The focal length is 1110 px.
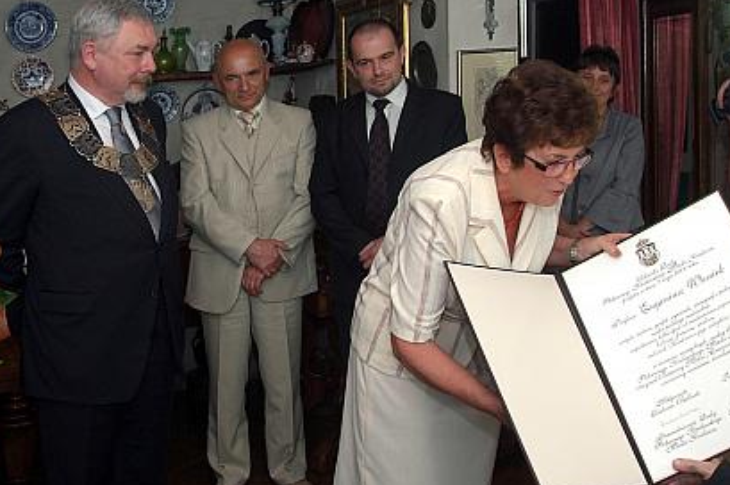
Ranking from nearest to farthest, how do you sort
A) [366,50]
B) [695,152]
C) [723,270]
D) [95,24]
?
[723,270] < [95,24] < [366,50] < [695,152]

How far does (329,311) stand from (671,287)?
2.80 m

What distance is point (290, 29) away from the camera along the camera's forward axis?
255 inches

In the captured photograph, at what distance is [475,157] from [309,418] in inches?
127

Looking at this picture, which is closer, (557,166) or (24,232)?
(557,166)

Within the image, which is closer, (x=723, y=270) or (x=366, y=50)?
(x=723, y=270)

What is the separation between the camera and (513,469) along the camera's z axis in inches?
182

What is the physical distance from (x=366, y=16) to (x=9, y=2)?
2372mm

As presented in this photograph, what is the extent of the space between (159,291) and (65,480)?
1.86 feet

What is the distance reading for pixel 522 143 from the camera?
2.09 m

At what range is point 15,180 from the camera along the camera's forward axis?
2795mm

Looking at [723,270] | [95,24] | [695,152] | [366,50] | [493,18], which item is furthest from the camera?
[695,152]

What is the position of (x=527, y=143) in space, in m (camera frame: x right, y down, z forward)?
(0.30, -0.18, 2.08)

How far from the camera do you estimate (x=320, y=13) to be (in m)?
6.04

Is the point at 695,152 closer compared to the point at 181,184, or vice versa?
the point at 181,184

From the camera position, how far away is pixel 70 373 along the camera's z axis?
9.47ft

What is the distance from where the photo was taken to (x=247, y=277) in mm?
4155

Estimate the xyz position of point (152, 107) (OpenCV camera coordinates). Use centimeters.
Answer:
(-60, -38, 316)

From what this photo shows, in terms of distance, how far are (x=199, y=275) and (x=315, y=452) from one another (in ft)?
3.31

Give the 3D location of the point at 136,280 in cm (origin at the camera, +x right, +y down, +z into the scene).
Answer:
(-61, 10, 295)

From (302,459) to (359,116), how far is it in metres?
1.36

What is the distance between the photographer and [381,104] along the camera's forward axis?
402 cm

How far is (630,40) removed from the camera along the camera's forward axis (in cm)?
655
